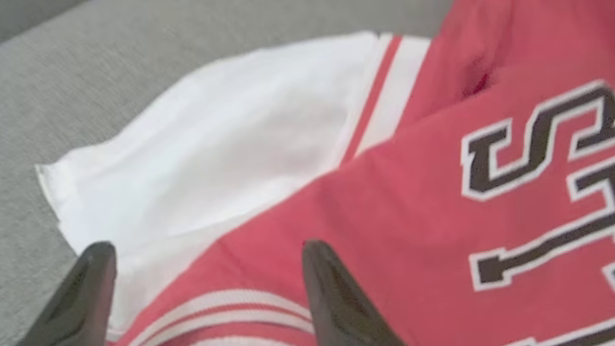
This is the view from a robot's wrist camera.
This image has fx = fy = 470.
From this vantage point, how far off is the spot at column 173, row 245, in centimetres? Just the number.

14.1

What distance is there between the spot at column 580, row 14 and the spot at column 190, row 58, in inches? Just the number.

6.2

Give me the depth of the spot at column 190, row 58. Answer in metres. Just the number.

0.212

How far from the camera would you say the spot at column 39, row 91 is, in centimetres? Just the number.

19.3

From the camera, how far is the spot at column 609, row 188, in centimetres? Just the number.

16.7

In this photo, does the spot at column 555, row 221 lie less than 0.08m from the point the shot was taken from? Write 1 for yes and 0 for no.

0

